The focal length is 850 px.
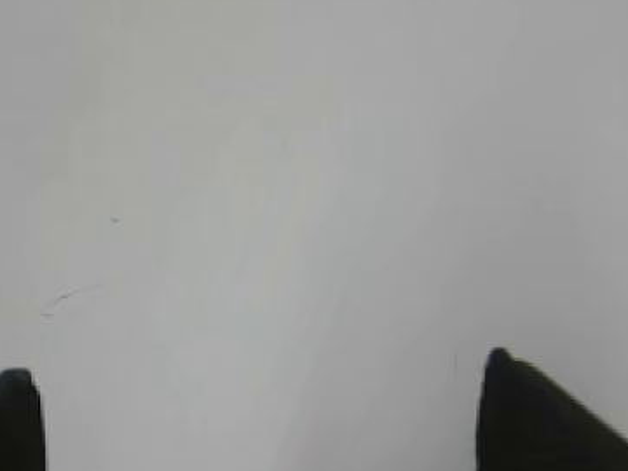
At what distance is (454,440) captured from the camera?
34.3 centimetres

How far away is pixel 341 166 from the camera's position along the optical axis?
424 millimetres

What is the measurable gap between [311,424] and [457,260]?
0.335 feet

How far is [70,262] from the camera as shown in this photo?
1.305ft

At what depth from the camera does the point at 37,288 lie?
39.0cm

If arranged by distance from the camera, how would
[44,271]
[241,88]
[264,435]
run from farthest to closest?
[241,88] > [44,271] > [264,435]

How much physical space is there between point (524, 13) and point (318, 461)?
277mm

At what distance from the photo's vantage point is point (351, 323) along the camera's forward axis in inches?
14.74

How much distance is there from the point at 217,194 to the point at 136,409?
0.115 meters

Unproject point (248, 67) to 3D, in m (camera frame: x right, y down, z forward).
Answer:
(-0.036, -0.092, 0.465)

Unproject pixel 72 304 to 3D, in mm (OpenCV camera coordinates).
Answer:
(-110, 31, 385)

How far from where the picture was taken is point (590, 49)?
1.510 feet

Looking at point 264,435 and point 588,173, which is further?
point 588,173

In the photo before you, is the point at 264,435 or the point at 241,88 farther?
the point at 241,88

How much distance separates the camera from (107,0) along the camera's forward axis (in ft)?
1.641

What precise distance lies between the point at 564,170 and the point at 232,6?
0.208m

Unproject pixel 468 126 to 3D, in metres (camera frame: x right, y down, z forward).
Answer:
(0.077, -0.055, 0.435)

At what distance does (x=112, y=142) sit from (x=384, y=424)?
0.667ft

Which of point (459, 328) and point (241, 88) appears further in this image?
point (241, 88)

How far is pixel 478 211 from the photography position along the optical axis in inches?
15.95

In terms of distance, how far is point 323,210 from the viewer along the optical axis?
409 mm

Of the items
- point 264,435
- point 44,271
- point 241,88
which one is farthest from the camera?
point 241,88

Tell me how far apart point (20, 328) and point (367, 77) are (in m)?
0.218
